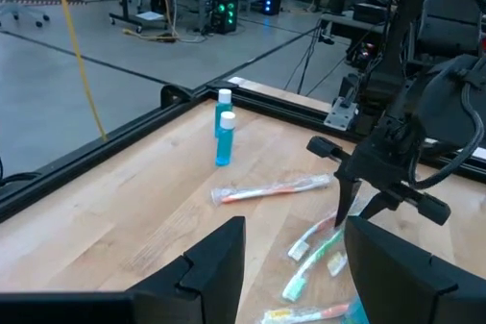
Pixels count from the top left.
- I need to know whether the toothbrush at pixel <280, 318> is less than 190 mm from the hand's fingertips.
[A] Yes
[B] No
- B
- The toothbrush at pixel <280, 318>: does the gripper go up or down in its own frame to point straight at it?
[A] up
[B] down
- B
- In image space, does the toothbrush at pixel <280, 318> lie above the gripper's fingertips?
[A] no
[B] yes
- A
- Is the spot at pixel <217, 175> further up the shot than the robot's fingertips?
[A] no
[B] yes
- B
